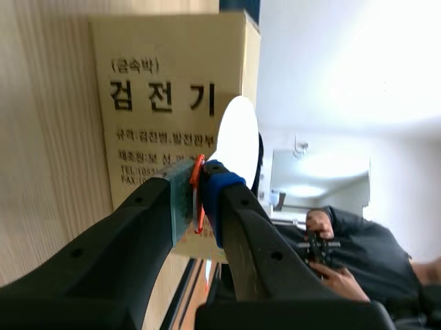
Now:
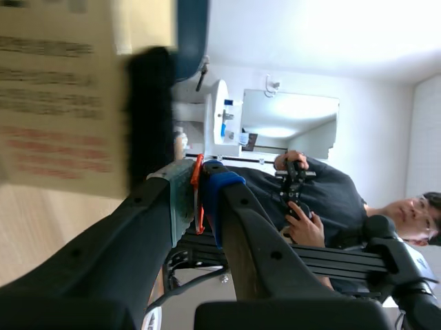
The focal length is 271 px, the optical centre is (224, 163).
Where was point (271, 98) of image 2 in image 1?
[300, 158]
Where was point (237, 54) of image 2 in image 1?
[265, 118]
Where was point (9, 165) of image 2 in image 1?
hidden
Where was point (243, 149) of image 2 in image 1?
[274, 209]
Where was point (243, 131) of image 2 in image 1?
[272, 191]
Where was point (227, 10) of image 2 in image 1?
[257, 81]
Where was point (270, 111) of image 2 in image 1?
[298, 171]
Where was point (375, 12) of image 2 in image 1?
[397, 78]
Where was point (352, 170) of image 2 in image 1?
[391, 232]
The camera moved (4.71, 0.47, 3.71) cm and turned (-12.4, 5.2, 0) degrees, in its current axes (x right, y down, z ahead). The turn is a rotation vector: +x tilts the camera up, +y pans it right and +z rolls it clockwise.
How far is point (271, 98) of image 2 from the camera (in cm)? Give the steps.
In image 1: (300, 158)
Lens distortion: small
Corrected for the turn = (300, 158) rotated by (12.4, -5.2, 0) degrees = (276, 99)
Disparity in x = 276 - 271 = 5 px, too small to triangulate
Estimated depth: about 270.9 cm
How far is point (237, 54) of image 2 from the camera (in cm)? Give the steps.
In image 1: (265, 118)
Lens distortion: small
Corrected for the turn = (265, 118) rotated by (12.4, -5.2, 0) degrees = (242, 55)
Disparity in x = 242 - 237 = 5 px, too small to triangulate
Estimated depth: about 242.5 cm
